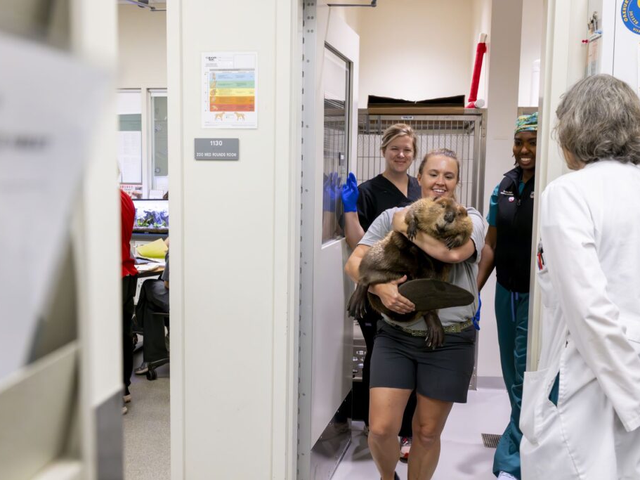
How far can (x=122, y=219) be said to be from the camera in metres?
3.54

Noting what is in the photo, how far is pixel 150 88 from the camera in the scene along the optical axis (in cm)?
634

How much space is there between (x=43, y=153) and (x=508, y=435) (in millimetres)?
2804

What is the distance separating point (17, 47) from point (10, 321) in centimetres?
18

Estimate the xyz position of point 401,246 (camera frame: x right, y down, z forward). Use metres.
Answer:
(0.33, 0.03, 2.40)

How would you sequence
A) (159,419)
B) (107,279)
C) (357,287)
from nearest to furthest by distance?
(107,279)
(357,287)
(159,419)

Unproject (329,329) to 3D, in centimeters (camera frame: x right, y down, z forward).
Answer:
(4, 42, 279)

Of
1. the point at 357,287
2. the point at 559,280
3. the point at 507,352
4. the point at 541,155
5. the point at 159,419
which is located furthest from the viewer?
the point at 159,419

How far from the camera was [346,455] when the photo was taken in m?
3.31

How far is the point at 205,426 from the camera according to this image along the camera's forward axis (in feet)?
7.60

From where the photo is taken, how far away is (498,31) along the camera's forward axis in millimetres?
4003

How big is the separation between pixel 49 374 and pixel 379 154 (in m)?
3.67

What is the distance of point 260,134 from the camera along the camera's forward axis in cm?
218

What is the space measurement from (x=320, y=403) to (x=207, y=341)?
0.68 meters

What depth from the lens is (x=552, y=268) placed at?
5.00 feet

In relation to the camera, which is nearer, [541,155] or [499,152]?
[541,155]

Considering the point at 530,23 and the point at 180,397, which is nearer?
the point at 180,397

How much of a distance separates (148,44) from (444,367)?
208 inches

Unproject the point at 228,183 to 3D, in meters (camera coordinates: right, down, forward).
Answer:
(-0.34, -0.21, 2.22)

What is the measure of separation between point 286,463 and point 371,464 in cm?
107

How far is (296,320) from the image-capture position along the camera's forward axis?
2305 millimetres

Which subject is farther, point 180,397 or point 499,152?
point 499,152

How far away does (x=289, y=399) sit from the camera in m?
2.28
